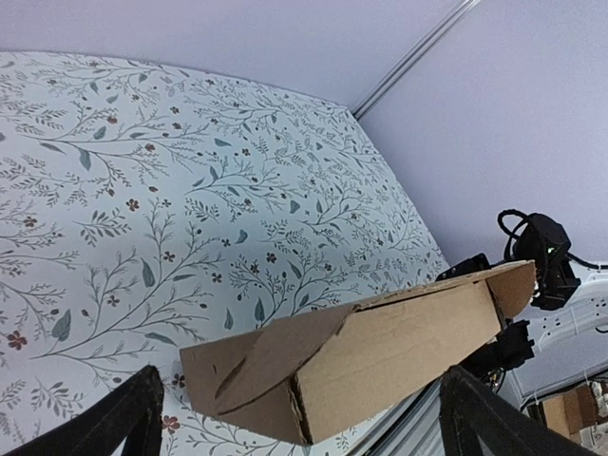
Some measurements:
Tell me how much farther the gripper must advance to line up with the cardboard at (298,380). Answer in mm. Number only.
32
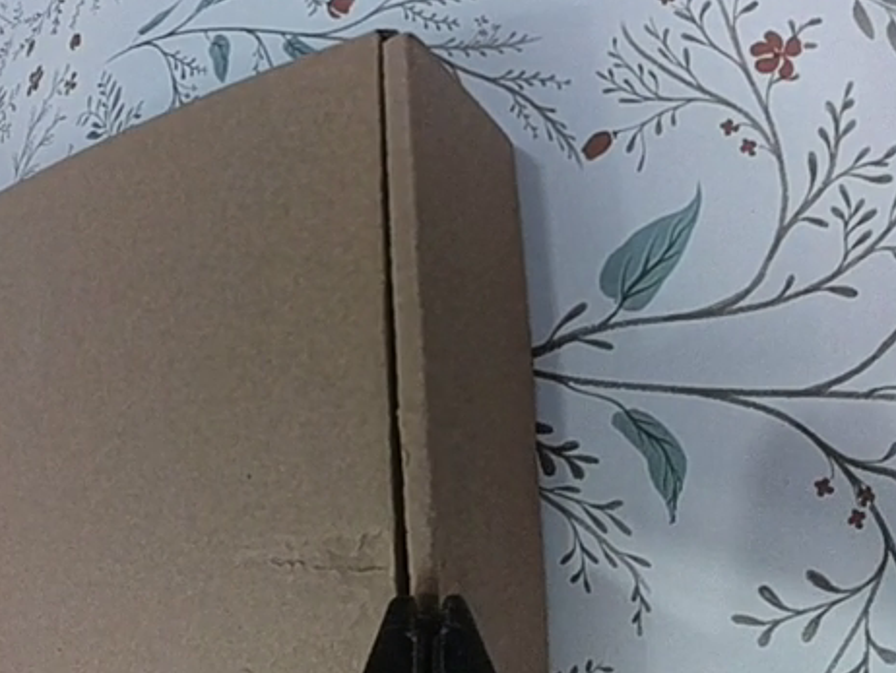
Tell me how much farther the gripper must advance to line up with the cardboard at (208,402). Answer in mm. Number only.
37
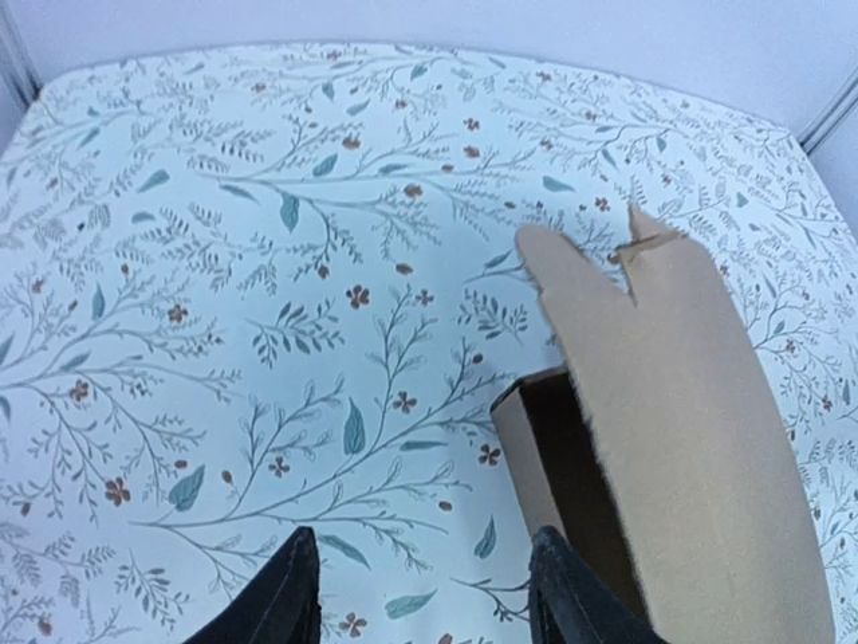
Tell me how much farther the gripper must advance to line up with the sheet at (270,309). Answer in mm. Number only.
208
